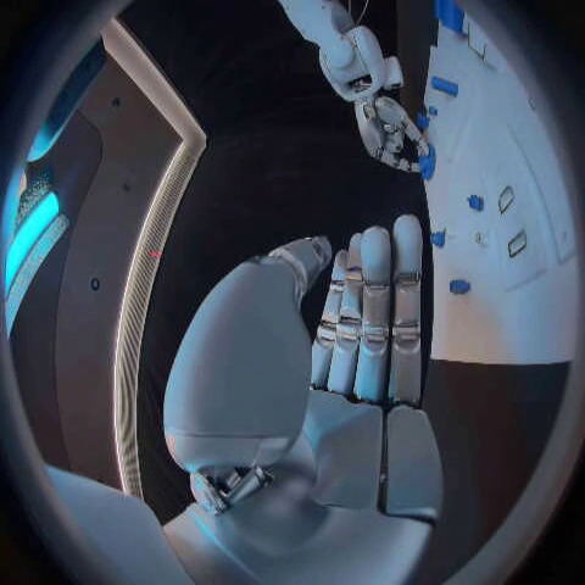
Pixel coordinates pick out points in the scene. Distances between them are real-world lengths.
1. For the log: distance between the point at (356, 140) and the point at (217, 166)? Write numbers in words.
one hundred sixteen centimetres
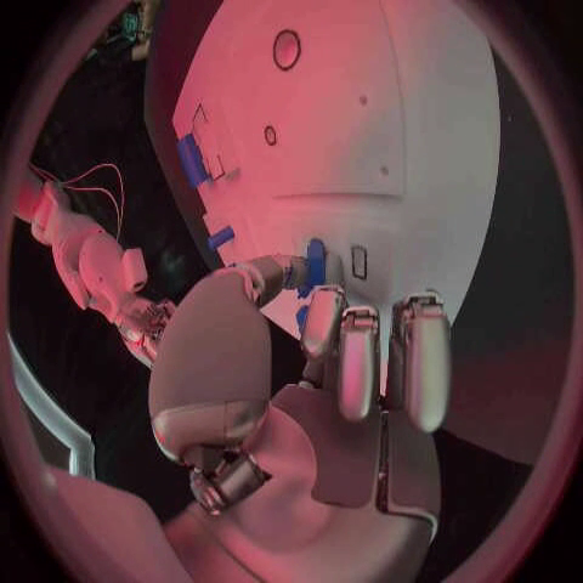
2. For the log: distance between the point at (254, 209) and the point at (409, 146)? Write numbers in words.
sixteen centimetres
